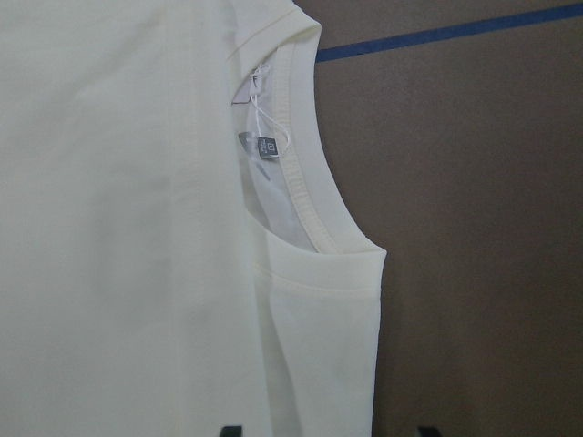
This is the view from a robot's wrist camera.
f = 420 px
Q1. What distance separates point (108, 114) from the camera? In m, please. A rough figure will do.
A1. The z-distance from the camera to point (108, 114) is 0.29m.

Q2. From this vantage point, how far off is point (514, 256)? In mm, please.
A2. Along the camera's viewing axis, point (514, 256) is 240mm out.

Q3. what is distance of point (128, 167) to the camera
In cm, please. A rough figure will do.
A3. Point (128, 167) is at a depth of 28cm.

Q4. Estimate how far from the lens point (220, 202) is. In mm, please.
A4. The depth of point (220, 202) is 262mm.

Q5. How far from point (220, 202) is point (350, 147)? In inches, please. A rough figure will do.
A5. A straight line from point (350, 147) to point (220, 202) would be 4in long.

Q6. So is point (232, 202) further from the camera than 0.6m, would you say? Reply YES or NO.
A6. NO

